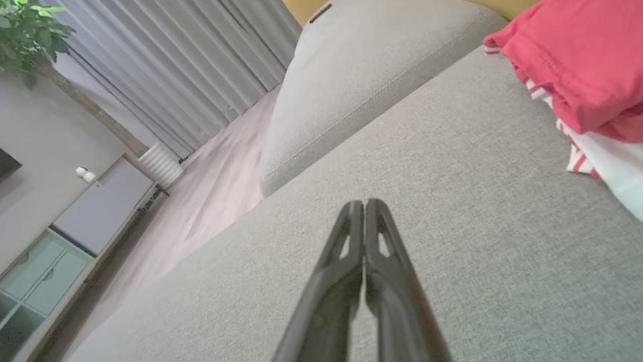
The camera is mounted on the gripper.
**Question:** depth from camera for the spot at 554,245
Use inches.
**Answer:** About 6.4 in.

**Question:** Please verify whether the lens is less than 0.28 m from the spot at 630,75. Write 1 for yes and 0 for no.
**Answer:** 1

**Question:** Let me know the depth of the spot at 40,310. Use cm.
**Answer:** Approximately 198.6 cm.

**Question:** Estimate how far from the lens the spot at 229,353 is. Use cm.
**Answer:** The spot at 229,353 sits about 27.2 cm away.

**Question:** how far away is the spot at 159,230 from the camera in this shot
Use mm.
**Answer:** Looks like 2608 mm.

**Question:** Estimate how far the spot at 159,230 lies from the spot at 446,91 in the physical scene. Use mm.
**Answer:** ~2605 mm

